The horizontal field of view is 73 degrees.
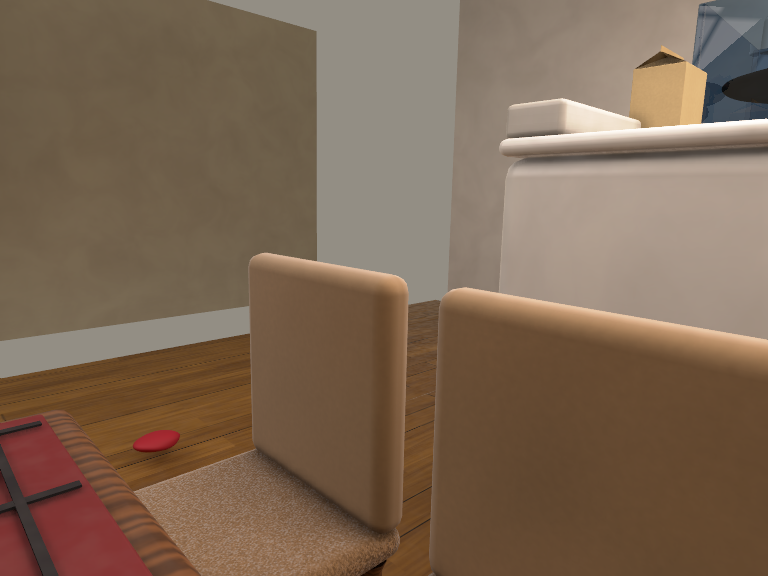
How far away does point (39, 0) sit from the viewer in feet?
11.883

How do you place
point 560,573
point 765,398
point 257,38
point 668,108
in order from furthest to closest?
point 257,38, point 668,108, point 560,573, point 765,398

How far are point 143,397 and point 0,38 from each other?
8.936 feet

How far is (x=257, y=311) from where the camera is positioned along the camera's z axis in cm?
107.6

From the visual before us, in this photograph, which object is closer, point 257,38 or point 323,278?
point 323,278

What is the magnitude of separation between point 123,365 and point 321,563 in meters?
2.914

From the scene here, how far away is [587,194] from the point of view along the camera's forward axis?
1.057m

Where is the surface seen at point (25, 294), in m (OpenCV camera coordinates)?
(-2.634, 0.048, 3.807)

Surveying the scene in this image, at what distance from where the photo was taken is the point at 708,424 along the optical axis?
1.583 feet

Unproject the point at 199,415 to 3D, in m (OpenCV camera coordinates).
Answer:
(-0.912, 0.630, 2.561)

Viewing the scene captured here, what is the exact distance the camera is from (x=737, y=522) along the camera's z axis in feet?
1.554

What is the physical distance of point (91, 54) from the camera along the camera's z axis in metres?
3.881

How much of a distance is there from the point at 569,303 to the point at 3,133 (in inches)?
160.14

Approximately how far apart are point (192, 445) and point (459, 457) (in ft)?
6.107

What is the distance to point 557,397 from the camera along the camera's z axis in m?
0.593

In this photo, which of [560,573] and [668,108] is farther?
[668,108]

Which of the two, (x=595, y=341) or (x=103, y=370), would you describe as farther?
(x=103, y=370)

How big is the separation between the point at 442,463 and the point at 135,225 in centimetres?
418.9

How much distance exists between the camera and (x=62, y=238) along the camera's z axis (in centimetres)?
391.9

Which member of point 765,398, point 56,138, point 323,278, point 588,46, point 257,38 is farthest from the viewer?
point 257,38

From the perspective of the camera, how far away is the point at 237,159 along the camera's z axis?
4794 millimetres

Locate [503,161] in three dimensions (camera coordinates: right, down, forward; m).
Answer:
(0.839, -0.888, 3.636)

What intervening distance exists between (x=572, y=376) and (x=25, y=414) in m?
2.816
